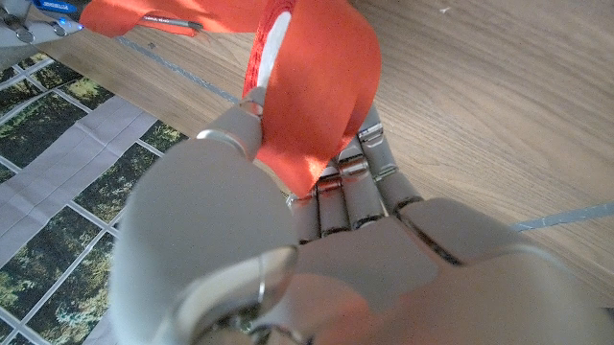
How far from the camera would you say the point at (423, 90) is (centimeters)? 21.5 centimeters
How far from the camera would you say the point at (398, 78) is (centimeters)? 21.7 centimeters
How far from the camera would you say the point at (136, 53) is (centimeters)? 40.8 centimeters
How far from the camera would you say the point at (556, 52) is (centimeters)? 15.2 centimeters
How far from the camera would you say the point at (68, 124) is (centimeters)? 57.8 centimeters
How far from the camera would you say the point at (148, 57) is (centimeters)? 40.2 centimeters
